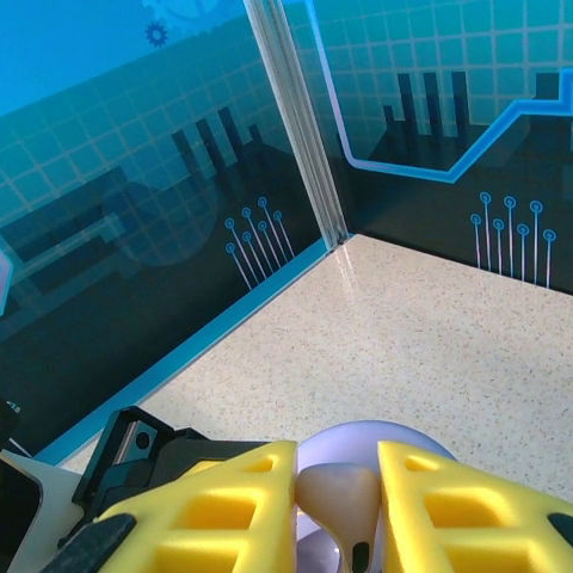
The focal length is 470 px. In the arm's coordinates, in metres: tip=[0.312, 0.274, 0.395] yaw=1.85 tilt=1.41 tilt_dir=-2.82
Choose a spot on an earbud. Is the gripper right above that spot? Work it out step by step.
Earbud: pixel (342, 492)
Going straight down, the gripper lands at: (338, 464)
Error right in the image ~ 0.001 m
Error up in the image ~ -0.007 m
Image right, in the arm's axes = (cos(yaw), sin(yaw)) = (cos(1.85), sin(1.85)) = (-0.276, 0.961)
Image up, in the arm's axes = (-sin(yaw), cos(yaw)) = (-0.961, -0.276)
Move = error right * image right + error up * image up = 0.001 * (-0.276, 0.961) + (-0.007) * (-0.961, -0.276) = (0.006, 0.003) m
Target = tip + move = (0.312, 0.274) + (0.006, 0.003) = (0.318, 0.277) m
Distance to move = sqrt(0.006**2 + 0.003**2) = 0.007 m
Lined up (within 0.02 m)? 0.007 < 0.02, so yes
